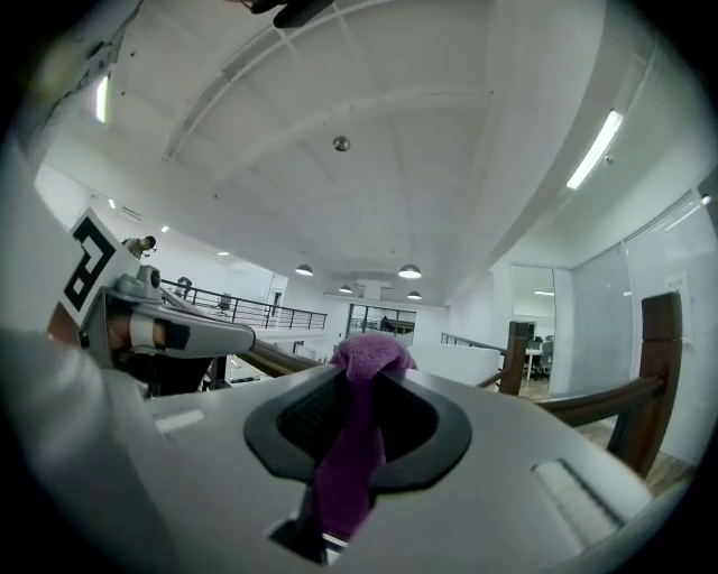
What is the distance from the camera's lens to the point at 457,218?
3.257 m

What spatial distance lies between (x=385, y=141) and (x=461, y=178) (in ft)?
4.678

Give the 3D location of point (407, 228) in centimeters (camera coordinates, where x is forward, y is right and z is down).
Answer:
(399.3, 109.3, -136.5)

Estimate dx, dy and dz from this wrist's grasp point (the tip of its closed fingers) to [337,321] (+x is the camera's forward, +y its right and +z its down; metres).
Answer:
(8.272, -1.345, 1.891)

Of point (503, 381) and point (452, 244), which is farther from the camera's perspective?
point (452, 244)

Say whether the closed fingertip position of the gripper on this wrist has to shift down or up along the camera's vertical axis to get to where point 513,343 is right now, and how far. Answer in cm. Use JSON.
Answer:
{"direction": "down", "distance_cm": 51.3}

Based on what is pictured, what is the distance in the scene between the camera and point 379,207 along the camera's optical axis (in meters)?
3.541

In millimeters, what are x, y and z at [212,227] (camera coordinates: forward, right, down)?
(3228, -3742, -1391)

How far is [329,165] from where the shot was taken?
8.706 feet

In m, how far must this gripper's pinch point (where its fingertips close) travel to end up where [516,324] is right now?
1.857

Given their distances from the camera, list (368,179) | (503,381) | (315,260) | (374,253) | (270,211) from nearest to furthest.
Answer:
(503,381), (368,179), (270,211), (374,253), (315,260)

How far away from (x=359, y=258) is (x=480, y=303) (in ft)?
13.831

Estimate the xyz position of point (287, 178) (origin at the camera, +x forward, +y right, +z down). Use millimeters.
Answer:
(2999, -1577, -2170)

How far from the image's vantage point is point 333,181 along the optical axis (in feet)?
9.871

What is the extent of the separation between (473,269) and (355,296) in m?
5.820

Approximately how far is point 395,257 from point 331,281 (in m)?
4.119

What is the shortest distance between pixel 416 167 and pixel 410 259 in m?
3.323

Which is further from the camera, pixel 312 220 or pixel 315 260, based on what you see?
pixel 315 260

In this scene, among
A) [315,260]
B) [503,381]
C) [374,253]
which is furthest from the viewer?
[315,260]

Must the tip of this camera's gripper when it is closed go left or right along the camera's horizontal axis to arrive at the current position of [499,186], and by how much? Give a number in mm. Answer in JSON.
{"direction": "right", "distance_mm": 1507}

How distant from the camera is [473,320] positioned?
127.36 inches

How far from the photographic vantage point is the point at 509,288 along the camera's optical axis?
7.200 ft

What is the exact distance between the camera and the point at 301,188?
10.714 feet

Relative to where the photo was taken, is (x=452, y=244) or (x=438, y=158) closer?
(x=438, y=158)

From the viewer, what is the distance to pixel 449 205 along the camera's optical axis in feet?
9.930

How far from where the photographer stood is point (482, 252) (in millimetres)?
2115

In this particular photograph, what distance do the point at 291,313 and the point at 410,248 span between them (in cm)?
518.0
